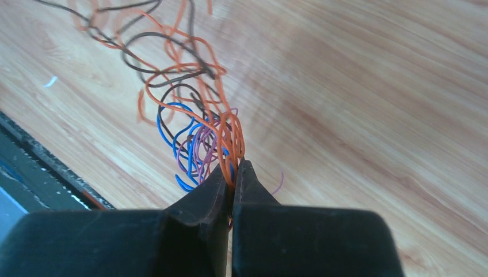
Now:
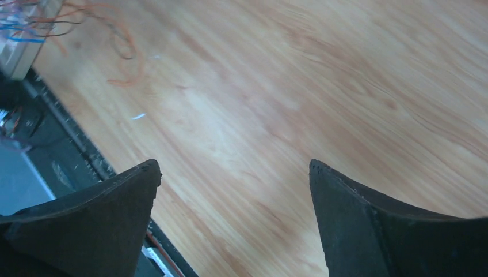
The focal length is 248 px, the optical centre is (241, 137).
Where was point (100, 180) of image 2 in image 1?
[44, 167]
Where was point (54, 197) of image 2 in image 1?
[8, 194]
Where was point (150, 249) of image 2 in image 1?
hidden
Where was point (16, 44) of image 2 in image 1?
out of view
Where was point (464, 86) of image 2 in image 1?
out of view
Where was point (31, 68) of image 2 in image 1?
out of view
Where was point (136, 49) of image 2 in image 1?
out of view
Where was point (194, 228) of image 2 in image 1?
[150, 203]
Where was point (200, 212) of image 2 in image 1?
[151, 184]
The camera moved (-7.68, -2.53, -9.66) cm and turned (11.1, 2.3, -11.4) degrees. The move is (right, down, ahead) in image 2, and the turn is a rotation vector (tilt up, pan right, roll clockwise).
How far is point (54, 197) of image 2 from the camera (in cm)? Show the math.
In image 1: (8, 194)
Lens distortion: small
With the camera's turn undone = (8, 194) rotated by (-11.1, -2.3, 11.4) degrees = (-36, 197)
Parallax in x = -36 - 54 = -90 px
Pixels from centre = -36 - 241 = -277 px
Depth = (focal length × move right - pixels from centre × move ahead) / parallax = (248 × (-7.68) - (-277) × (-9.66)) / (-90) = (-1904.64 - 2675.82) / (-90) = -4580.46 / (-90) = 50.9 cm
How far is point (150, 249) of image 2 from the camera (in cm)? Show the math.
In image 1: hidden, so can't triangulate
Estimated depth ≈ 42.4 cm
